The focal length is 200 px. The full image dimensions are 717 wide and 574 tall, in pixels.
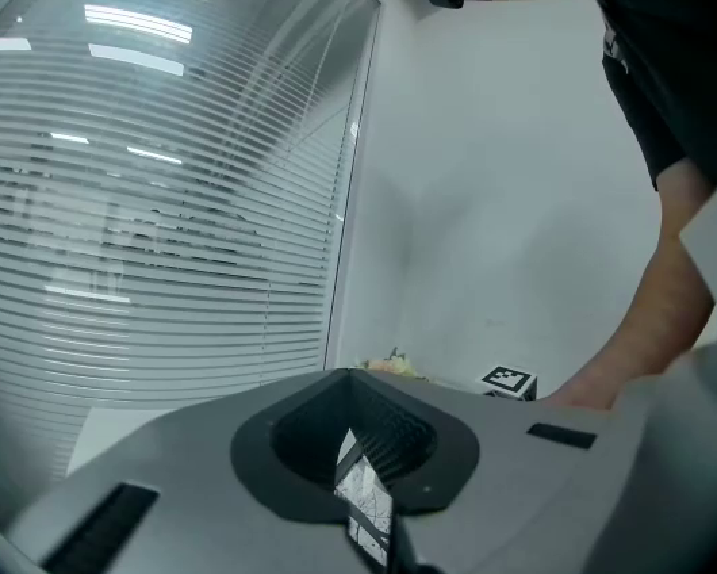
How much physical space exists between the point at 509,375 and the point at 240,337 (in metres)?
0.498

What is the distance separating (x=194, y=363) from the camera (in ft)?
1.109

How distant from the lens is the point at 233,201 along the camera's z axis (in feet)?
1.189

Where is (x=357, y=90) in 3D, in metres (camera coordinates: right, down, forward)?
(-0.001, -0.641, 0.494)

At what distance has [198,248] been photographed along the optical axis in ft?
1.098

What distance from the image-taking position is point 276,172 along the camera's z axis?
0.404 meters

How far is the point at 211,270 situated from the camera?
1.182ft

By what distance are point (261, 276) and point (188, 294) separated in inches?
6.25

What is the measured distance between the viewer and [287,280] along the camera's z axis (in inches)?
18.92

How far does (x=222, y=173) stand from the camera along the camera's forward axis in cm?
33.1

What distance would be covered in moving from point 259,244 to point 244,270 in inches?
2.60

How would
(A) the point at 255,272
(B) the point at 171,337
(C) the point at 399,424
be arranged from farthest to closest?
(A) the point at 255,272
(B) the point at 171,337
(C) the point at 399,424

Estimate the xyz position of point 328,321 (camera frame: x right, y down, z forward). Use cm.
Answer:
(-8.5, 9.7, 56.6)

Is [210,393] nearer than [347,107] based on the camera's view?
Yes

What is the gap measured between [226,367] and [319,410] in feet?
1.420

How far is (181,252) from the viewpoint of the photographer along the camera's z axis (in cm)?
31.1

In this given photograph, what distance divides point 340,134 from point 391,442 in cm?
66.9

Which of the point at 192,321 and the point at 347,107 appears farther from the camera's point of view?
the point at 347,107

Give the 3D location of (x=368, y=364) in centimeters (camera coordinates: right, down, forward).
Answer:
(2.7, 20.7, 52.9)

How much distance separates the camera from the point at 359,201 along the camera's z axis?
21.74 inches

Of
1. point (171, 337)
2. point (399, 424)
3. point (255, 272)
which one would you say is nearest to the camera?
point (399, 424)

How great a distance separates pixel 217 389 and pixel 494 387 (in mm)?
512

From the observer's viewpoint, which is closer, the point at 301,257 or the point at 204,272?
the point at 204,272
